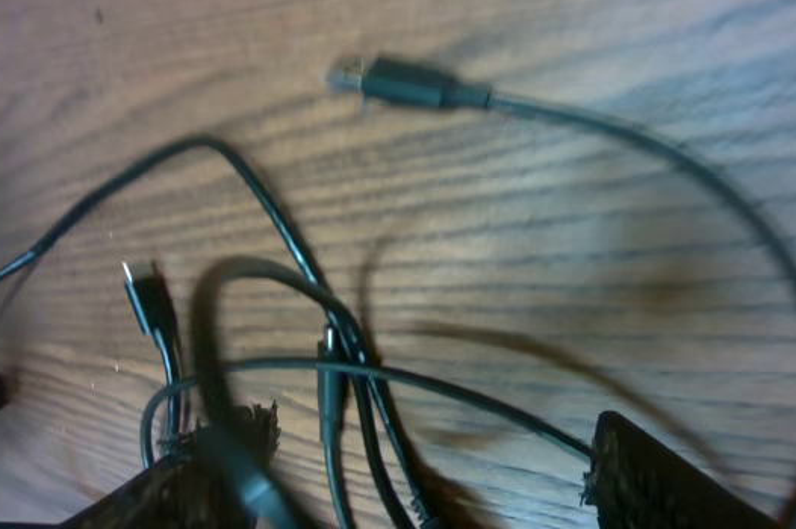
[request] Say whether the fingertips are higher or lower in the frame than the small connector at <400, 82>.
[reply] In the frame, the fingertips appear lower than the small connector at <400, 82>.
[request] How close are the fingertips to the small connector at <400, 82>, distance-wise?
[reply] I estimate 9.8 cm.
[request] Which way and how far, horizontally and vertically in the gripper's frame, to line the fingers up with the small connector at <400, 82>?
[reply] It's 1.0 cm to the left and 5.8 cm up in the gripper's frame.
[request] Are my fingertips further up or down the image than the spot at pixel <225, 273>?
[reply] In the image, the fingertips appear further down.
